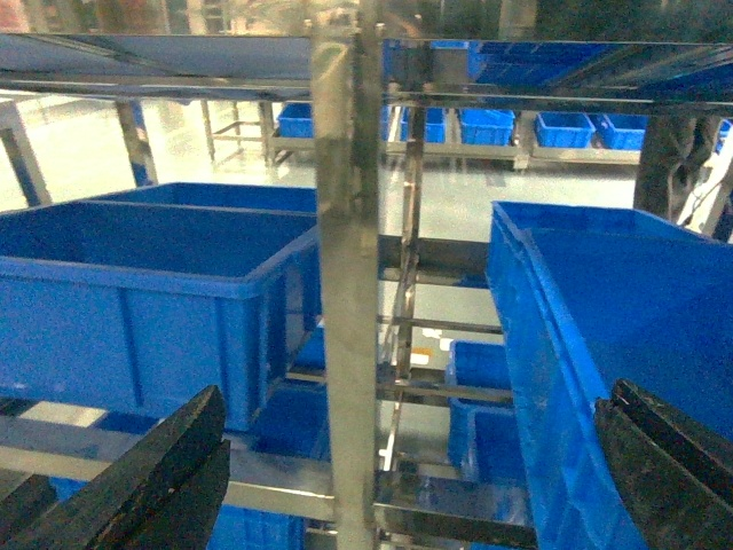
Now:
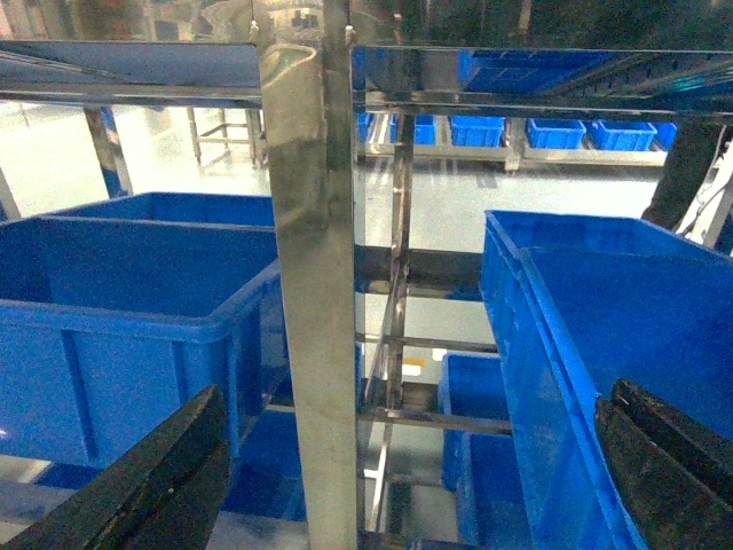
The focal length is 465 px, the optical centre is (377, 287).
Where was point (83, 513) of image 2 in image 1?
on the gripper
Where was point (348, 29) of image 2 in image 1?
[379, 25]
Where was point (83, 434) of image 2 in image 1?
[131, 383]
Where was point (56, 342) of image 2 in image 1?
[111, 298]
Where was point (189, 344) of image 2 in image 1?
[229, 300]
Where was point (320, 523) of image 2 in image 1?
[341, 452]
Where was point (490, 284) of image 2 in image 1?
[495, 270]
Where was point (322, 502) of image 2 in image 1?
[344, 432]
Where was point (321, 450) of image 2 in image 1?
[345, 382]
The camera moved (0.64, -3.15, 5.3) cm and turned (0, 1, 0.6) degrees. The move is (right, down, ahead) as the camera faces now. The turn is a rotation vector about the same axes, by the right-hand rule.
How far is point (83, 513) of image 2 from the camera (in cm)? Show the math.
Match in image 1: it moves with the camera, so can't triangulate
Depth by eye ~ 6.4 cm
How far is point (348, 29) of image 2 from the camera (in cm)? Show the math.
Match in image 1: (379, 25)
Lens distortion: small
Corrected for the turn = (379, 25) rotated by (0, -1, -0.6) degrees = (368, 25)
Parallax in x = 368 - 348 = 20 px
Pixels from centre = 368 - 377 = -9 px
Depth = (focal length * move right - pixels from centre * move ahead) / parallax = (465 * 0.64 - (-9) * 5.3) / 20 = (297.6 - (-47.7)) / 20 = 345.3 / 20 = 17.3 cm
